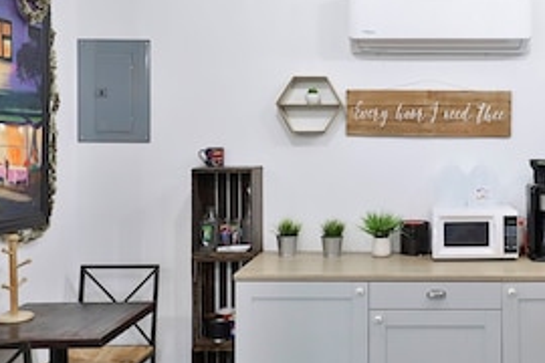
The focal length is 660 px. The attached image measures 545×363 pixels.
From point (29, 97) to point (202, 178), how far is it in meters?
0.90

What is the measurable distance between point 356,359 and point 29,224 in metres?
1.63

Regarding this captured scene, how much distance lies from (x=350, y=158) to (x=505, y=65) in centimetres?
102

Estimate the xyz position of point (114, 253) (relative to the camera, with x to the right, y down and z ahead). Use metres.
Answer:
(-0.83, 0.38, 3.97)

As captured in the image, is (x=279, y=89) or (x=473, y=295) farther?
(x=279, y=89)

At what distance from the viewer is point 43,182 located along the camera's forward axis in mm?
3532

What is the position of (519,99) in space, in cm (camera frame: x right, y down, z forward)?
(137, -45, 346)

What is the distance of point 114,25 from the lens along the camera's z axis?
12.8ft

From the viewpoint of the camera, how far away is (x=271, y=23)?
374 cm

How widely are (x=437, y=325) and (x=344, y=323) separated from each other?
433 mm

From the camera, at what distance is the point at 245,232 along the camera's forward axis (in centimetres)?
372

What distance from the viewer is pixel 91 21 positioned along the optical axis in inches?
155

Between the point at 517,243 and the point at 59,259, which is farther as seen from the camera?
the point at 59,259

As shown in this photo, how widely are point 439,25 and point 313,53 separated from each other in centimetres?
74

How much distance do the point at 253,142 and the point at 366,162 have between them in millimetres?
642

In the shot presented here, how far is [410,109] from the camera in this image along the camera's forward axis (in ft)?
11.7

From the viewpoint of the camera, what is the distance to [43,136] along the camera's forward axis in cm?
354

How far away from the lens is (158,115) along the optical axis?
389 cm

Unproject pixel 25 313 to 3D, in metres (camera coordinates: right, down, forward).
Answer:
(-0.99, 0.54, 3.10)

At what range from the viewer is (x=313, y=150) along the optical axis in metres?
3.73
